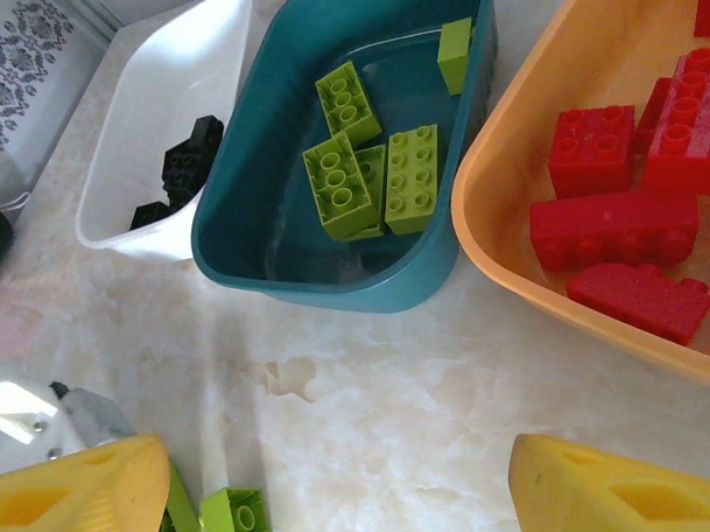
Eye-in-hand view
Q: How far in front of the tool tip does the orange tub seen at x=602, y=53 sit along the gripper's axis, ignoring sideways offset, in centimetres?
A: about 20.5 cm
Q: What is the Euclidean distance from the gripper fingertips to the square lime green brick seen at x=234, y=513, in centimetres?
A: about 18.1 cm
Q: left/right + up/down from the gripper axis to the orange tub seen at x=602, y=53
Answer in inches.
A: 5.6 in right, 3.1 in up
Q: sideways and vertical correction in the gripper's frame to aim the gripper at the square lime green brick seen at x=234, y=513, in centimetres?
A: 5.5 cm left, 14.3 cm down
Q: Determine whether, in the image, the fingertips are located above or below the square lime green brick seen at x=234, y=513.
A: above
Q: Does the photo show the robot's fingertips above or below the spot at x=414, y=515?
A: above
